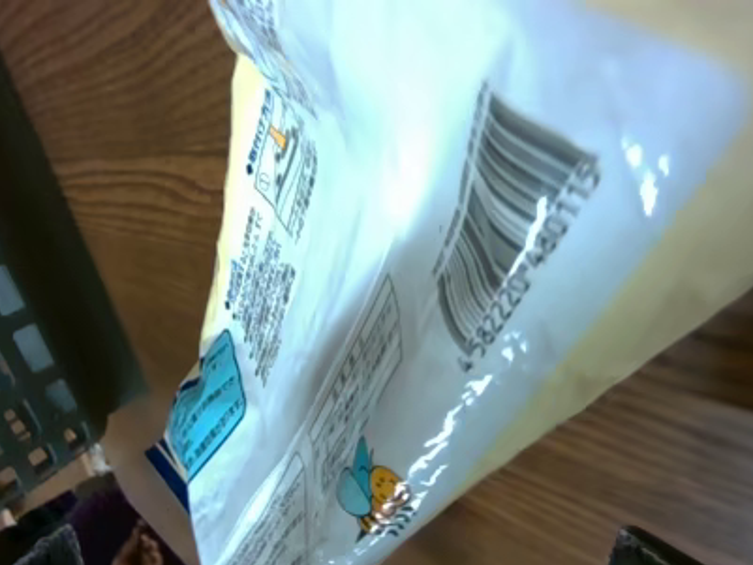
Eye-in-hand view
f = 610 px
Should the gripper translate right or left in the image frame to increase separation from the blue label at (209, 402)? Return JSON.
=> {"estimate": "right"}
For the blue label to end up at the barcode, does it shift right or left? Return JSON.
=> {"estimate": "right"}
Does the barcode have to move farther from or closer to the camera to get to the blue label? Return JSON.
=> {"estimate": "farther"}
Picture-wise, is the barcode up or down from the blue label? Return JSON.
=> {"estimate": "up"}
